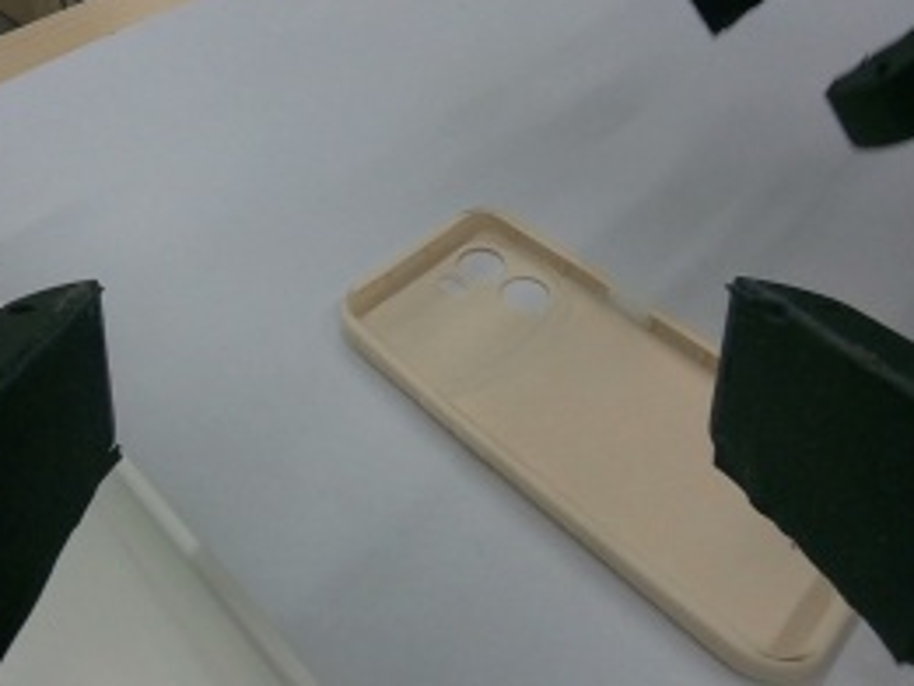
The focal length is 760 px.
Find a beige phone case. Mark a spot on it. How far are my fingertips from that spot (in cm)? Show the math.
Where the fingertips would meet: at (416, 317), depth ≈ 11.4 cm
Beige phone case: at (569, 383), depth ≈ 24.9 cm
Forward = object depth - fingertip depth = 24.9 - 11.4 = 13.5 cm
Right of the fingertips ≈ 6.2 cm
Down from the fingertips ≈ 3.1 cm
Straight-line distance = √(forward² + right² + down²) = √(13.5² + 6.2² + 3.1²) = 15.2 cm
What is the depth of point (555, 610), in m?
0.20
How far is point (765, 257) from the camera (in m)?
0.29
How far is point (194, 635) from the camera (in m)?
0.20
